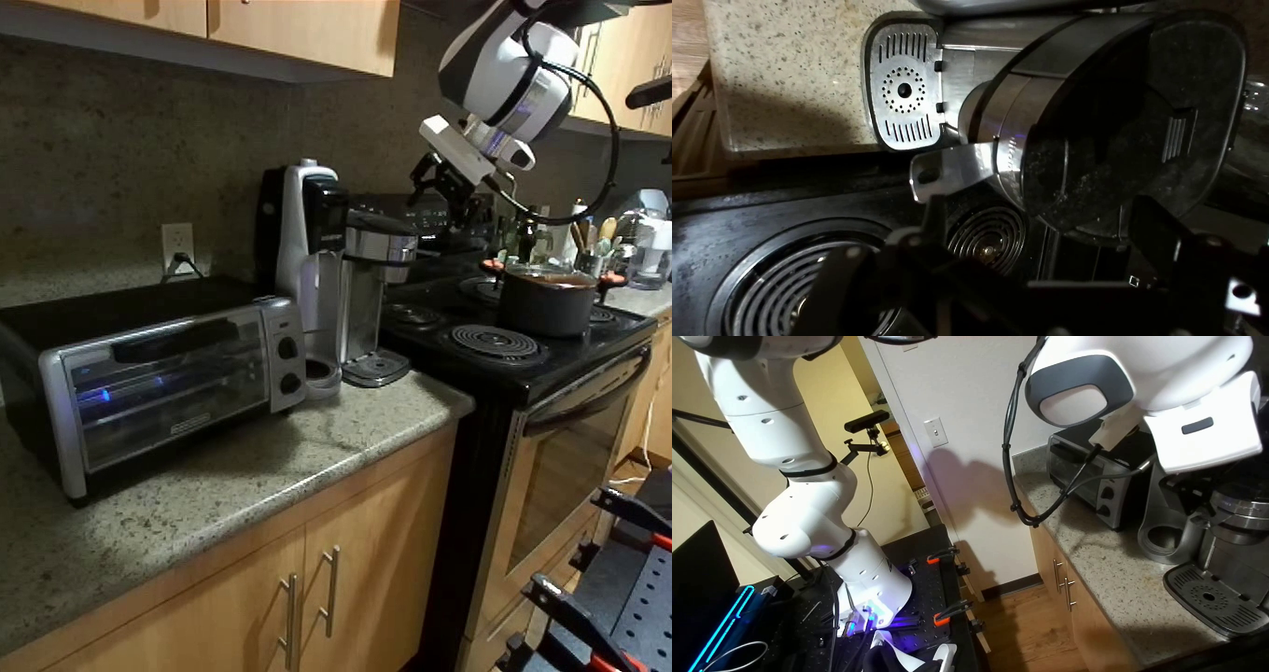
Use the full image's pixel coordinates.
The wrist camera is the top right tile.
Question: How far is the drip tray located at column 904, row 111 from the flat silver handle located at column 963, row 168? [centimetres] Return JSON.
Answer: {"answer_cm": 27.8}

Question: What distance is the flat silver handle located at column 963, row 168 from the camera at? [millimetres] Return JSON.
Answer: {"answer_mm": 188}

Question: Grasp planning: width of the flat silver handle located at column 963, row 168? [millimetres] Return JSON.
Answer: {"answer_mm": 25}

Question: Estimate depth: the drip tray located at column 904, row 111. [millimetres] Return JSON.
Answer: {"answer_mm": 443}

